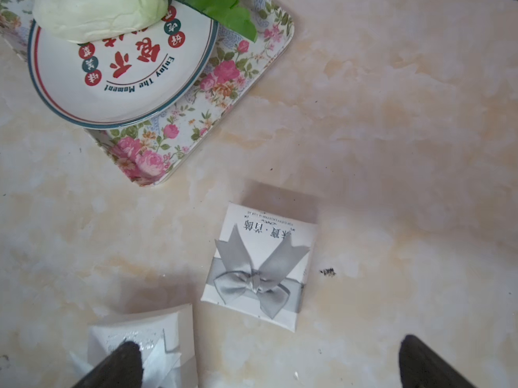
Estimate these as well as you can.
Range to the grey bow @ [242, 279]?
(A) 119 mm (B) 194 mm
B
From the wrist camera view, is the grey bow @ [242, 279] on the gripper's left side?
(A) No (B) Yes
B
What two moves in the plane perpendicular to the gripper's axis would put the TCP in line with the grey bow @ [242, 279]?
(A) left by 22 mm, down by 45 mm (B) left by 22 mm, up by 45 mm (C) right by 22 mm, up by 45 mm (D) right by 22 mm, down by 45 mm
A
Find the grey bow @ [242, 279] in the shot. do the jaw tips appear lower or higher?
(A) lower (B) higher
A
